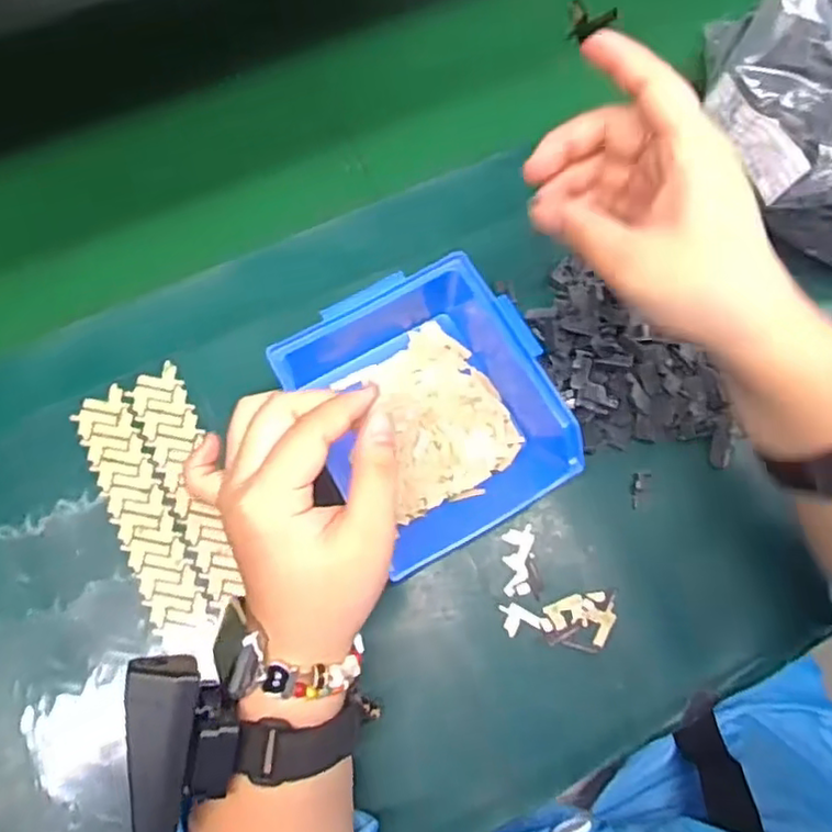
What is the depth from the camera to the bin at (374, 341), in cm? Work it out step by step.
Edges: (368, 287), (500, 523)
Physical size across the line of sight ≈ 14.8 cm
Size in pixels = sqrt((500 - 368)^2 + (523 - 287)^2) = 270 px
Focal length ≈ 720 px
Distance = focal length * physical size / size in pixels = 720 * 14.8 / 270 = 39.5 cm
